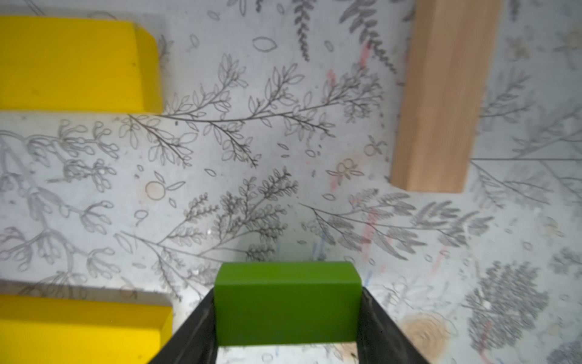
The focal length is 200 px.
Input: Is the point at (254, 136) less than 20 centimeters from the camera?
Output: yes
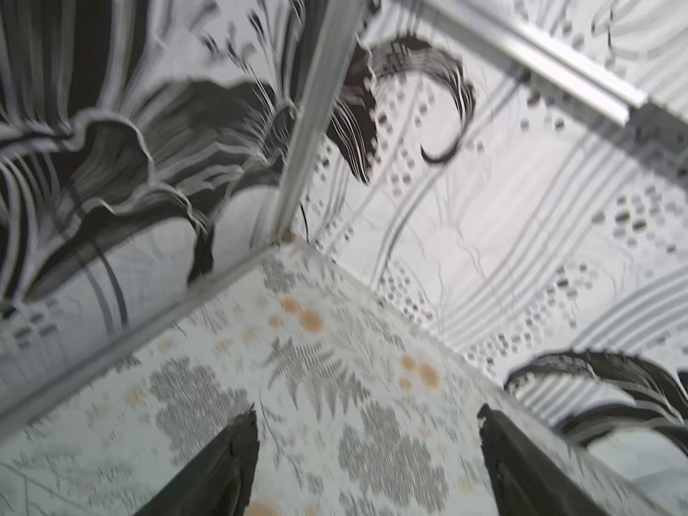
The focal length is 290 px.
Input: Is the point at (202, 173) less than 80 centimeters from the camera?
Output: yes
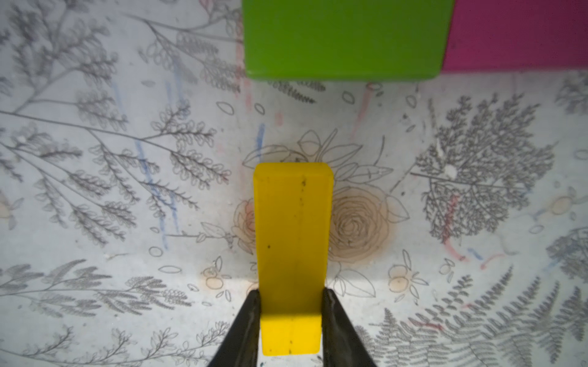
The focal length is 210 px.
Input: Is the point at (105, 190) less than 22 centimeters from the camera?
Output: yes
